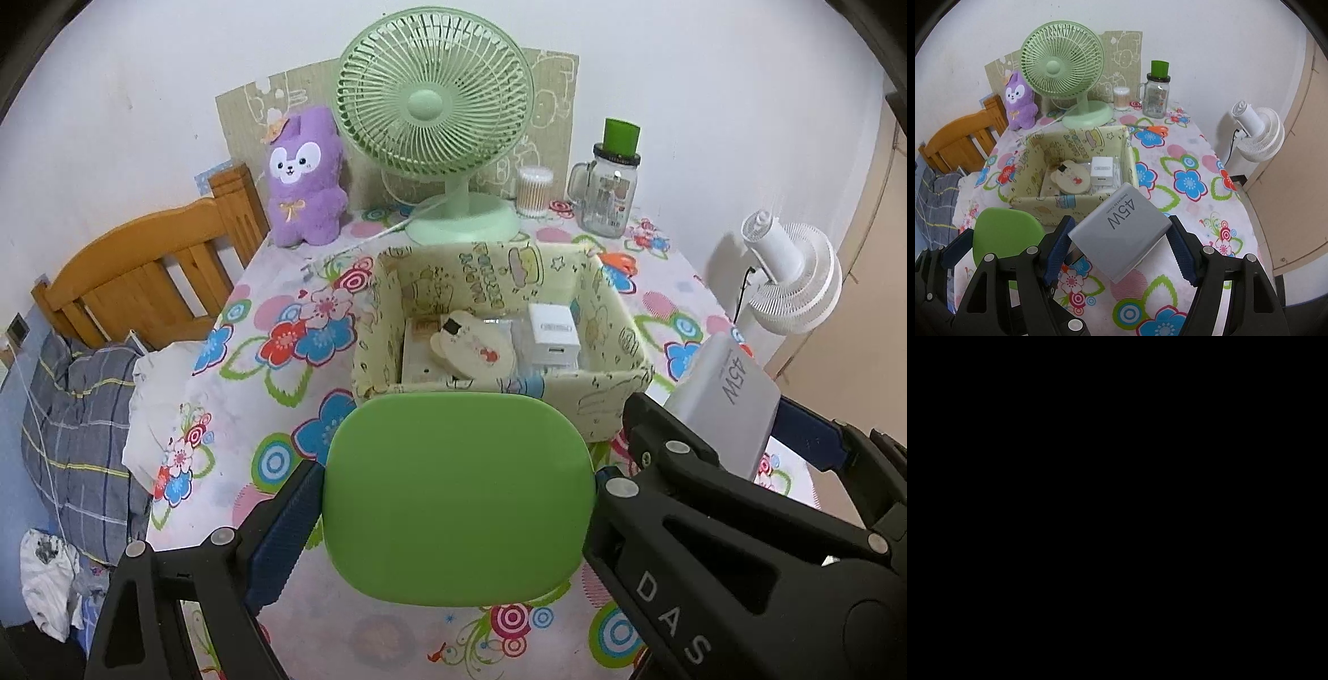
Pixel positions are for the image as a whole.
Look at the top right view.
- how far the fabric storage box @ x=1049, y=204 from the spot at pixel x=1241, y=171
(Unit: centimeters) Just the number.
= 147.8
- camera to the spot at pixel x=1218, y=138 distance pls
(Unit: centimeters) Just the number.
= 76.5
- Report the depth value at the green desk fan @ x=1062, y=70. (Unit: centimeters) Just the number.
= 27.3
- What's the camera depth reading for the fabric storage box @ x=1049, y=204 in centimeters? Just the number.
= 19.6
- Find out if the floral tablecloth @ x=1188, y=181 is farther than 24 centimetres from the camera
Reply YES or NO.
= YES.
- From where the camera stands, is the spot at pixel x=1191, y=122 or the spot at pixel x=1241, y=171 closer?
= spot at pixel x=1191, y=122
